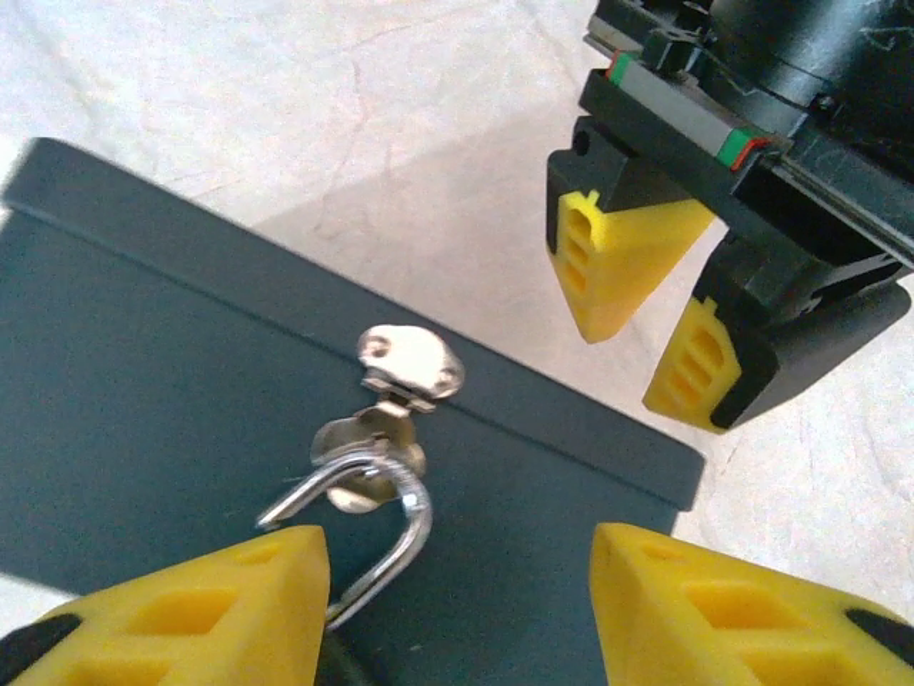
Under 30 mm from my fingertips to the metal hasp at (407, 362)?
No

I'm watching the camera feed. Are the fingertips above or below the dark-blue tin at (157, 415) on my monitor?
Below

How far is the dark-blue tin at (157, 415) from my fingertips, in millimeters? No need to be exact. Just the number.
63

